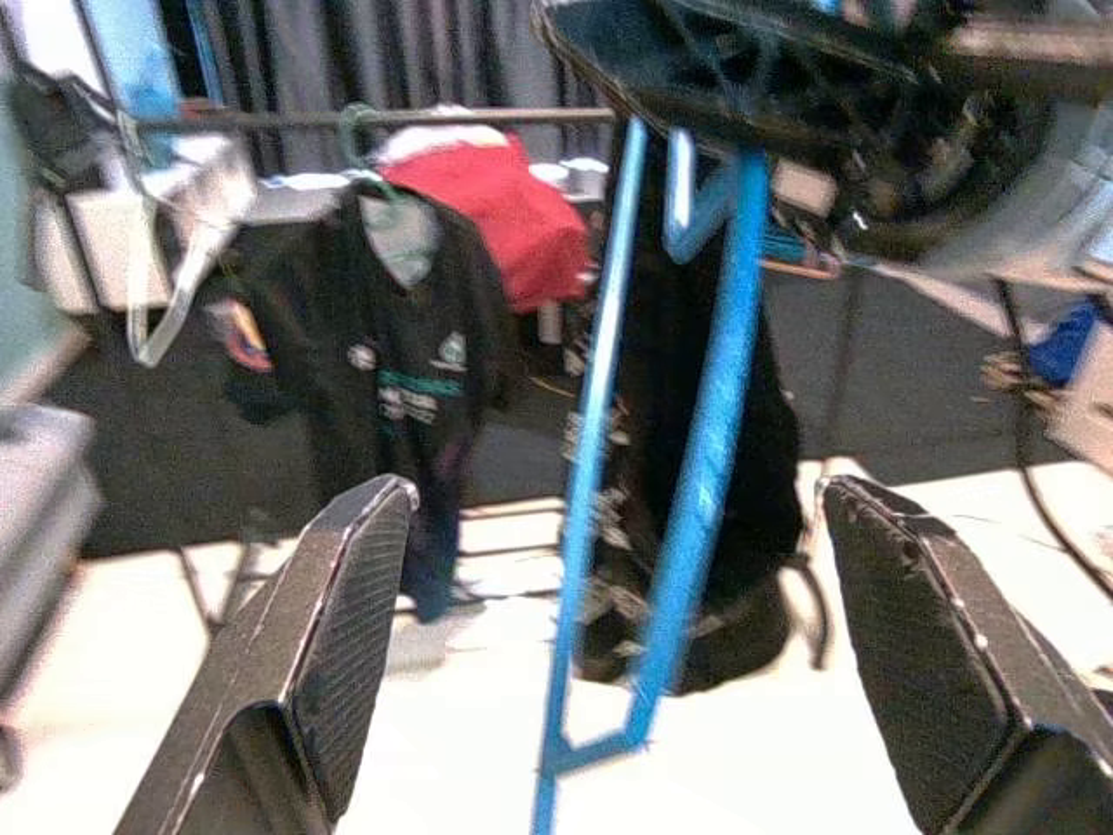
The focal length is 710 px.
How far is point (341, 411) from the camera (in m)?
0.897
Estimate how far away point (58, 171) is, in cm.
79.2
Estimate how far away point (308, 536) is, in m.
0.087
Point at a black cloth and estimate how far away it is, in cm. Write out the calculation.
Location: (392, 369)
Edge pixels: (310, 437), (512, 356)
Size in pixels = √((512 − 310)² + (437 − 356)²) = 218 px
Physical size ≈ 28.2 cm
Depth = focal length × physical size ÷ size in pixels = 710 × 28.2 ÷ 218 = 91.8 cm
